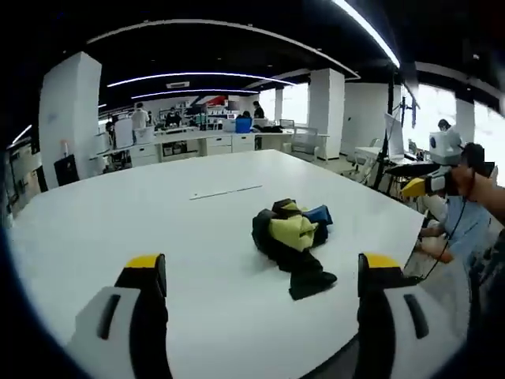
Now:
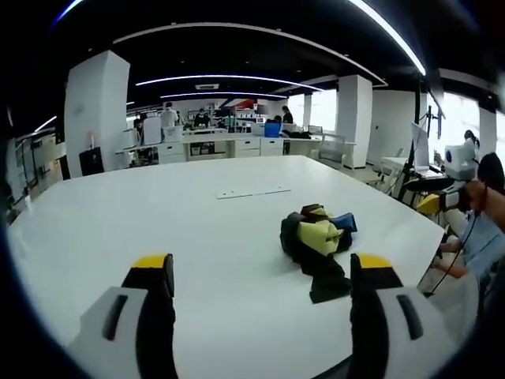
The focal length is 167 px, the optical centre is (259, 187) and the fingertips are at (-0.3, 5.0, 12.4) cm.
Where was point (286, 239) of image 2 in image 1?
[259, 236]
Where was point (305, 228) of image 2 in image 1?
[277, 225]
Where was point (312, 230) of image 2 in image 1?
[284, 226]
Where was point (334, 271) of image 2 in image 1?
[312, 266]
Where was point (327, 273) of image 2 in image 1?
[304, 269]
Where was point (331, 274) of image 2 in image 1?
[309, 269]
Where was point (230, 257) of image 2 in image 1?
[207, 258]
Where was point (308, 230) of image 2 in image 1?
[280, 226]
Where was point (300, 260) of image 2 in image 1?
[275, 257]
